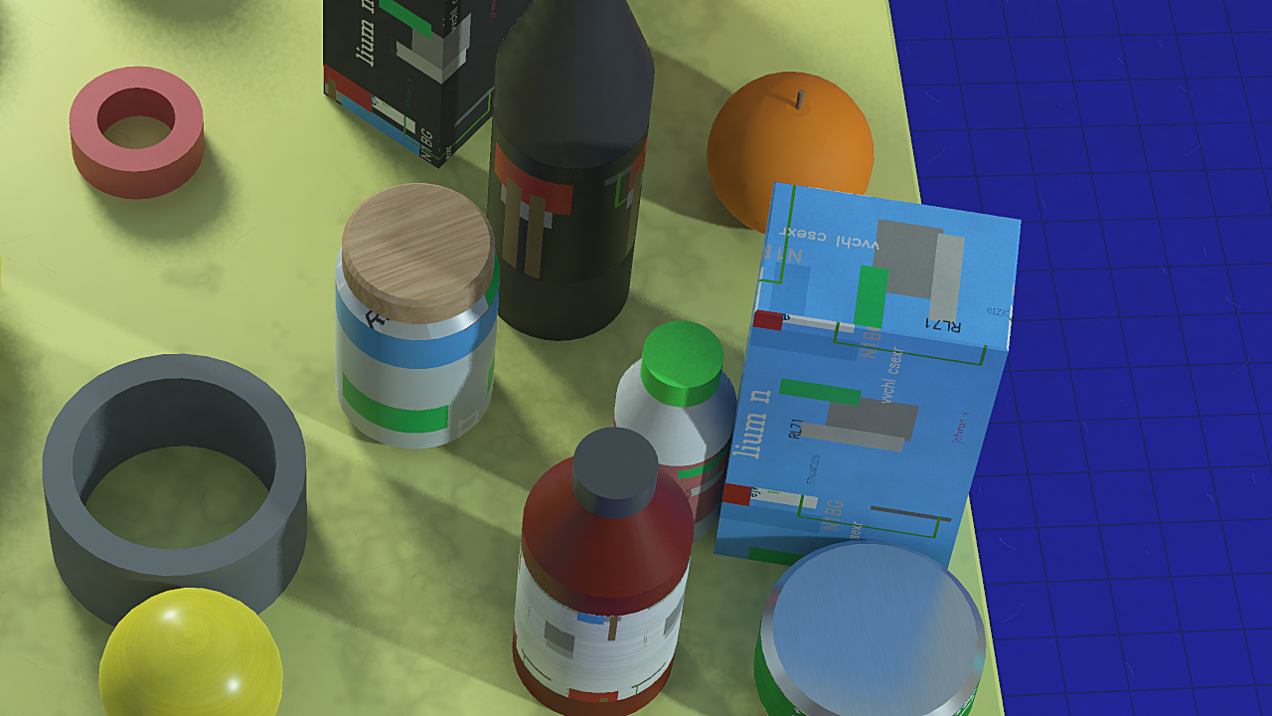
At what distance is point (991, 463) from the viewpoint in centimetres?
228.3

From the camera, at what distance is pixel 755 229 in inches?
56.73

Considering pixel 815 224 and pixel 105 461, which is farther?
pixel 105 461

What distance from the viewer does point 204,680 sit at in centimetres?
125.5

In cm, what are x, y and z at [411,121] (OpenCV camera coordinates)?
(-9.2, -9.7, 145.4)

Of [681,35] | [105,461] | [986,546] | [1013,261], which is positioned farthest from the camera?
[986,546]

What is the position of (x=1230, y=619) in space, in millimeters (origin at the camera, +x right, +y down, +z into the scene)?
(376, 165, 2230)

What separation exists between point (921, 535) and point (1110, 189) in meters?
1.113

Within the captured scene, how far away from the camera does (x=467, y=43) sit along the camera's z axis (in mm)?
1418

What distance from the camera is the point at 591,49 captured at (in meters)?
1.288

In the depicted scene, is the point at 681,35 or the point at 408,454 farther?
the point at 681,35

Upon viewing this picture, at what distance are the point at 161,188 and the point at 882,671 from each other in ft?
1.207

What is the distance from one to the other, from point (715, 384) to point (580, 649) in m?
0.110

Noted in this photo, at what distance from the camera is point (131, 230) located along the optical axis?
4.720 feet

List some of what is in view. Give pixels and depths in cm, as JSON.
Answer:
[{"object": "jar", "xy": [415, 315], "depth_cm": 131.1}]

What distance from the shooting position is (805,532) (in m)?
1.348

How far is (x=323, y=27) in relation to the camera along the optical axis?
1.448 meters

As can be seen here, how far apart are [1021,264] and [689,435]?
1095 mm
